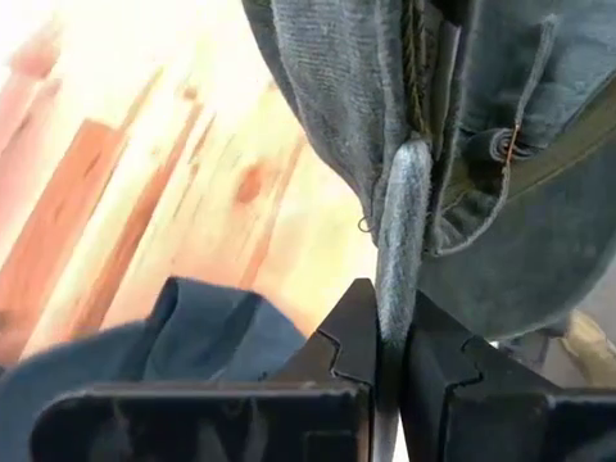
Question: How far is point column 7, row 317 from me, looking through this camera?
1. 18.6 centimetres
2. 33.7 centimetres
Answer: 2. 33.7 centimetres

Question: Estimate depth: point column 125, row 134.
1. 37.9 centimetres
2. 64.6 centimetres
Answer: 1. 37.9 centimetres

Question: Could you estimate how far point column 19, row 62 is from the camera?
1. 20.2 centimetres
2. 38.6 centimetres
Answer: 2. 38.6 centimetres

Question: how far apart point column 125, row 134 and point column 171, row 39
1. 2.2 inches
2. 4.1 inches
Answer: 2. 4.1 inches

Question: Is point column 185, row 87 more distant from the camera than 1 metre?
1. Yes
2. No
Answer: 2. No

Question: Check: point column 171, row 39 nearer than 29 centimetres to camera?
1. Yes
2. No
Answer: 2. No

